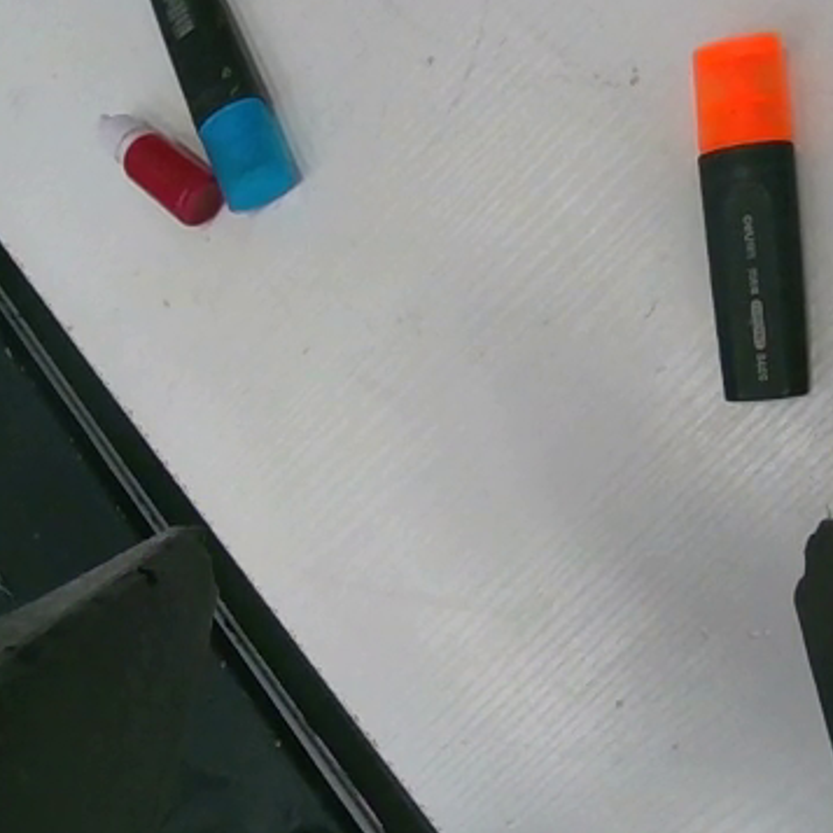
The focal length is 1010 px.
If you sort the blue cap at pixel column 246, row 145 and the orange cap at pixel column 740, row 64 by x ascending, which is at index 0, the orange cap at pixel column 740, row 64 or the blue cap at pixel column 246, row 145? The blue cap
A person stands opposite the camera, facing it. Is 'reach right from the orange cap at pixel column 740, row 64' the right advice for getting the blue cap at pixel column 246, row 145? Yes
